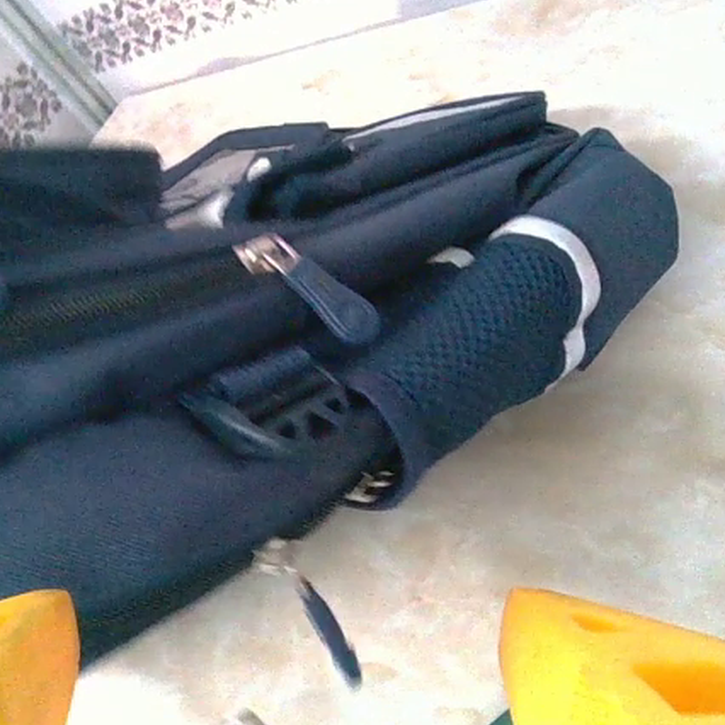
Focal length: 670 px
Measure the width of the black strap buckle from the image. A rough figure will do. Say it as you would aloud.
three centimetres
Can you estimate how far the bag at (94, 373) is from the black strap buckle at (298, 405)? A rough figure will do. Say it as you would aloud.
five centimetres
